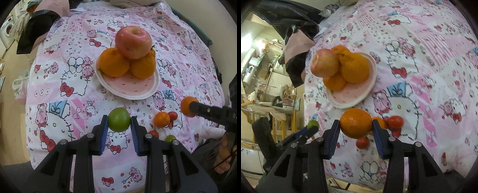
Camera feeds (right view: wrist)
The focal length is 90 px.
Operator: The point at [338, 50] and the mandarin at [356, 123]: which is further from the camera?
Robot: The point at [338, 50]
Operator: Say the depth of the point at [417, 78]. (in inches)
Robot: Around 7.0 inches
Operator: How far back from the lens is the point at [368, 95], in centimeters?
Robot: Around 24.7 centimeters
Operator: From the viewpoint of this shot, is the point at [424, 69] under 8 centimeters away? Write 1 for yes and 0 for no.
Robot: 0
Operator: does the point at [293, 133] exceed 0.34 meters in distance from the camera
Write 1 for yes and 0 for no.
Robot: 0
